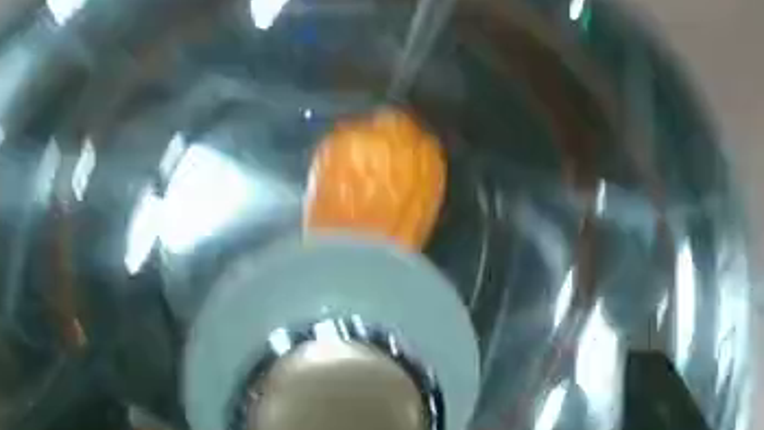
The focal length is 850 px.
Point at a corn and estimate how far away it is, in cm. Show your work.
Location: (369, 173)
Edges: (313, 159), (445, 189)
Span in the image = sqrt((445 - 313)^2 + (189 - 159)^2) = 135 px
Actual span ≈ 4.5 cm
Distance = focal length * actual span / span in the image = 850 * 4.5 / 135 = 28.3 cm
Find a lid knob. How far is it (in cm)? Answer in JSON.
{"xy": [332, 422], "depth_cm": 17.0}
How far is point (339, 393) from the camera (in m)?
0.170
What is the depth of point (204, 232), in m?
0.294
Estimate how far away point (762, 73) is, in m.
0.379
